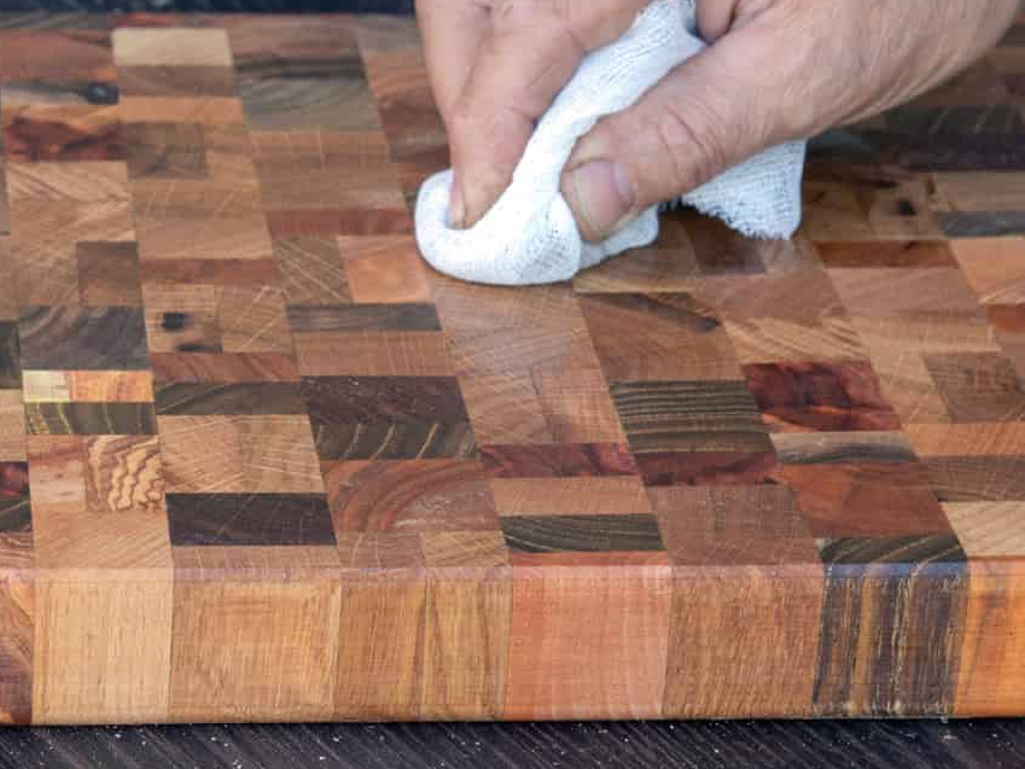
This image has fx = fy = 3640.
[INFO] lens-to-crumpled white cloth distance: 92.1 cm
